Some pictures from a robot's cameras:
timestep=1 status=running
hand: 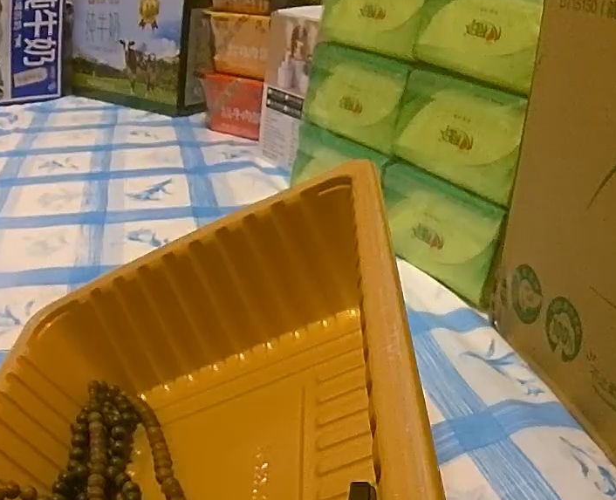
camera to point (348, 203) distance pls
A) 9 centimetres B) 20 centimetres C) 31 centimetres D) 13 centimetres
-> C)
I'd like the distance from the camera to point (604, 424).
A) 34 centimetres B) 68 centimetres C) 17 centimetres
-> A)
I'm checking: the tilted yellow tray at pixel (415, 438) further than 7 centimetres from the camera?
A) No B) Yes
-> B)
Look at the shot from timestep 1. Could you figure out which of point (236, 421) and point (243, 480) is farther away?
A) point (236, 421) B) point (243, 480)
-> A)
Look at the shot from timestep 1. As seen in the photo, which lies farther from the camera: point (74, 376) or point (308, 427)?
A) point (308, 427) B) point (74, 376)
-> B)
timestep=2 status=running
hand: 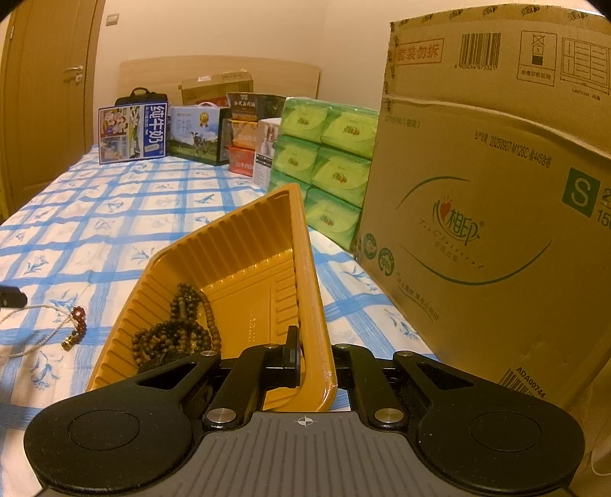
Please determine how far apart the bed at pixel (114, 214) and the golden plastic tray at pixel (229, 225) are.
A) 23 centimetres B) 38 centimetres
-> B)
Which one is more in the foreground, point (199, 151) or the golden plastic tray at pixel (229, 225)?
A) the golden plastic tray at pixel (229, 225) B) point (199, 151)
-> A)
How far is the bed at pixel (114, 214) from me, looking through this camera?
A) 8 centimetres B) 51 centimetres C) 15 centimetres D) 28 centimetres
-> B)
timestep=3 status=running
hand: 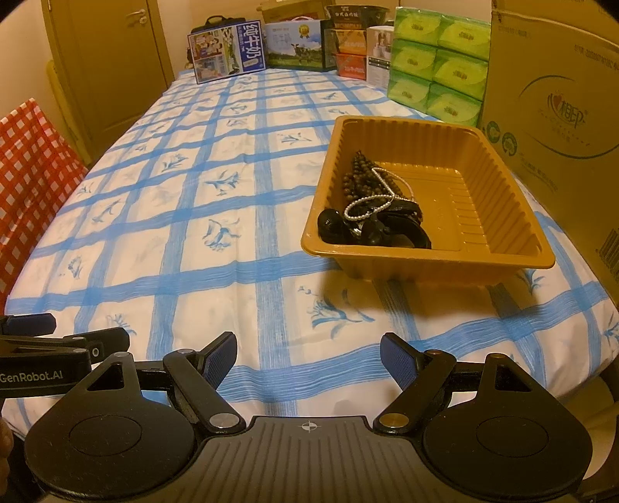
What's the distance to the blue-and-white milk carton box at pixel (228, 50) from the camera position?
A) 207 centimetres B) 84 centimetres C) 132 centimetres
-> B)
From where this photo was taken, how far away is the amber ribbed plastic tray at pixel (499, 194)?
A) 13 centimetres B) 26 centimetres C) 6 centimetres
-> B)
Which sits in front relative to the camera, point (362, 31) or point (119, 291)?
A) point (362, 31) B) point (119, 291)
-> B)
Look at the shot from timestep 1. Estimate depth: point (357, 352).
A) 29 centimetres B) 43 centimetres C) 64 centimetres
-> A)
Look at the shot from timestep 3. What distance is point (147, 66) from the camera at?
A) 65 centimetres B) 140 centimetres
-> B)
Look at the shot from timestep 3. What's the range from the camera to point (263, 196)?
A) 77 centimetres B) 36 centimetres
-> B)
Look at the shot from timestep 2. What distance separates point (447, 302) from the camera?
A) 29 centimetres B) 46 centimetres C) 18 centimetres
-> A)
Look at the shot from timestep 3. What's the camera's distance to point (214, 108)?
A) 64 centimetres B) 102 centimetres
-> A)
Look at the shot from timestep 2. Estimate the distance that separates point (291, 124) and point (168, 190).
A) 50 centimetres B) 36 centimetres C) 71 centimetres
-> B)
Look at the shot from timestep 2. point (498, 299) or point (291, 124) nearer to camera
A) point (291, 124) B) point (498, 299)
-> B)
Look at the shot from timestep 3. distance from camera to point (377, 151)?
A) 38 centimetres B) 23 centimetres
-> A)
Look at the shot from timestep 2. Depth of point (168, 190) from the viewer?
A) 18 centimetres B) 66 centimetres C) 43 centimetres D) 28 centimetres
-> B)
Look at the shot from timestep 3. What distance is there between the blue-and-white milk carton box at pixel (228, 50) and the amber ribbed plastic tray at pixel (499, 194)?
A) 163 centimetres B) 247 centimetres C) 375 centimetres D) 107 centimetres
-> D)
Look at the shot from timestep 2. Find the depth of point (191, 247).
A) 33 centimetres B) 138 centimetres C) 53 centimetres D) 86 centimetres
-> A)
